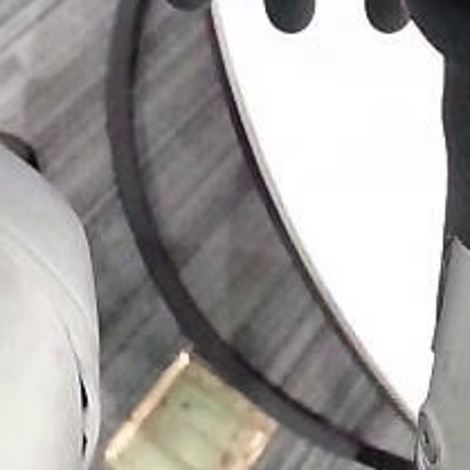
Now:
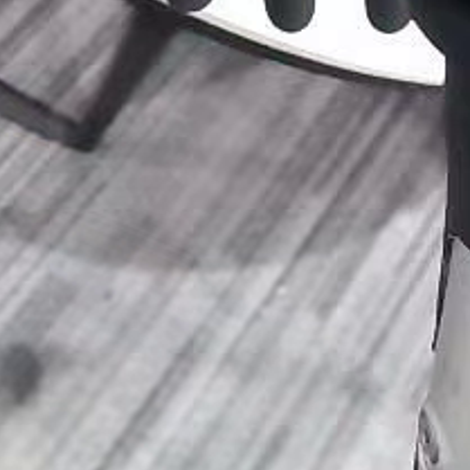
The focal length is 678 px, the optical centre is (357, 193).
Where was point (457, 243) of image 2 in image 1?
on the gripper
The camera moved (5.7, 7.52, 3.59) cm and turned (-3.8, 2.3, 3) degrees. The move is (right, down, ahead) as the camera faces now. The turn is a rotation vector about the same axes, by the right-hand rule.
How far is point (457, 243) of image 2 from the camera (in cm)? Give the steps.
In image 1: it moves with the camera, so can't triangulate
Estimated depth: about 9.2 cm
